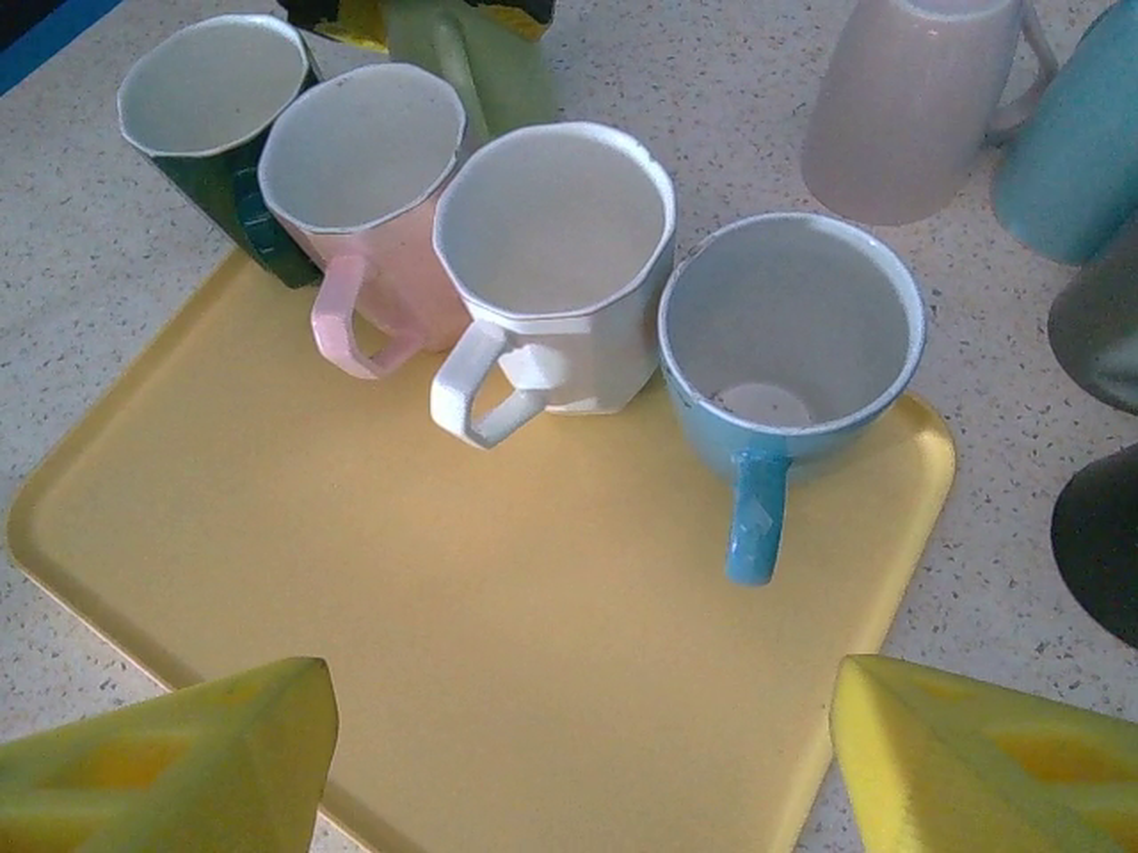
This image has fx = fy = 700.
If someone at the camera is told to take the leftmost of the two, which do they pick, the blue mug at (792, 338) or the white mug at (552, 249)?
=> The white mug
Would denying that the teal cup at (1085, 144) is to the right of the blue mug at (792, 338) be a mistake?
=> Yes
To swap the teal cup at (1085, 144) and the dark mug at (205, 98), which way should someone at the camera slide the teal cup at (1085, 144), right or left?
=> Left
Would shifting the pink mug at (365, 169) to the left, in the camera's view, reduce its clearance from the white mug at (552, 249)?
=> No
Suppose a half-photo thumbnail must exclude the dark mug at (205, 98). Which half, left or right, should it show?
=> Right
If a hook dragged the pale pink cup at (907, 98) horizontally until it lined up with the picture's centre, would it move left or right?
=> Left
